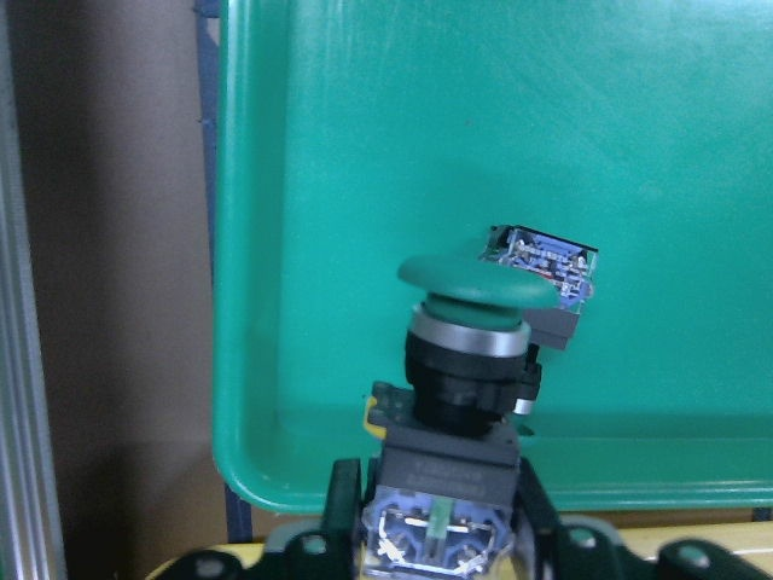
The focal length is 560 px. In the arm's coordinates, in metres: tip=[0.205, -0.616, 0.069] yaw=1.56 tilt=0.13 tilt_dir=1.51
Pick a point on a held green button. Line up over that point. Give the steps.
Held green button: pixel (464, 361)
Going straight down, the gripper lands at: (431, 496)
Gap right in the picture ≈ 0.004 m
Gap up in the picture ≈ 0.044 m
Picture right, in the arm's axes = (cos(yaw), sin(yaw)) = (cos(1.56), sin(1.56)) = (0.011, 1.000)
Picture up, in the arm's axes = (-sin(yaw), cos(yaw)) = (-1.000, 0.011)
Move = gap right × picture right + gap up × picture up = 0.004 × (0.011, 1.000) + 0.044 × (-1.000, 0.011) = (-0.044, 0.004) m
New position = tip + move = (0.205, -0.616) + (-0.044, 0.004) = (0.161, -0.612) m
Distance to move = √((-0.044)² + 0.004²) = 0.044 m
Lined up to begin with (within 0.02 m)? 0.044 ≥ 0.02, so no
